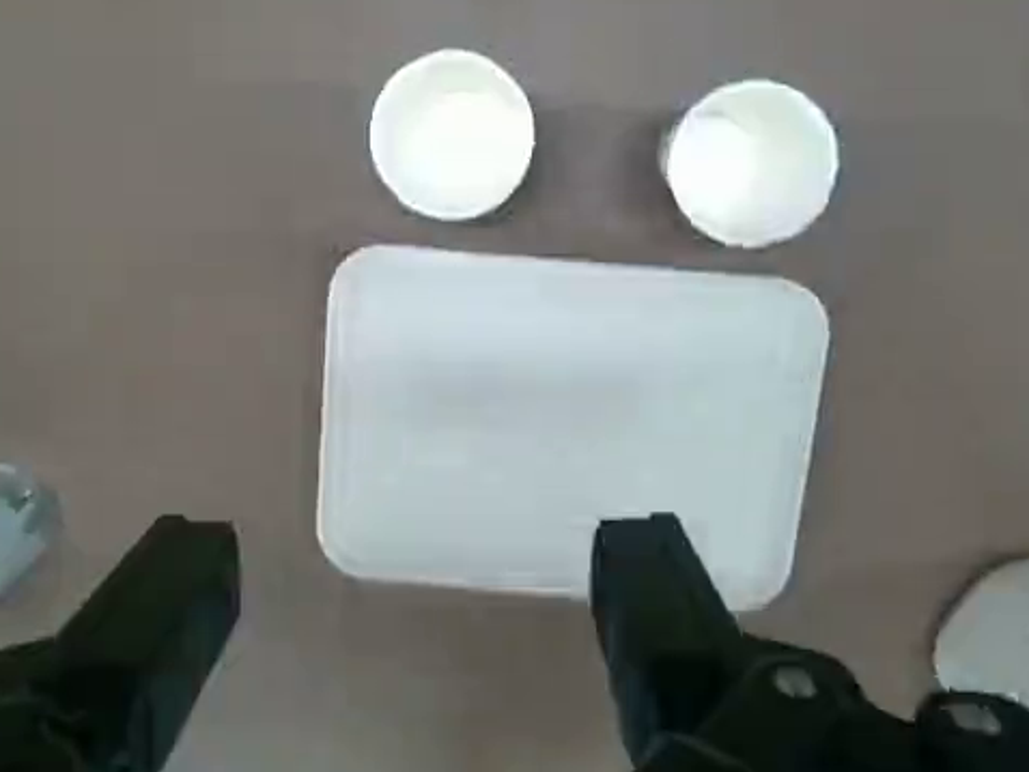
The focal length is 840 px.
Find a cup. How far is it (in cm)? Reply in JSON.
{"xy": [450, 132], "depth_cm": 50.1}
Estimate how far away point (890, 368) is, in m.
0.516
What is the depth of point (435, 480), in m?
0.534
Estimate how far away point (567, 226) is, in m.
0.508
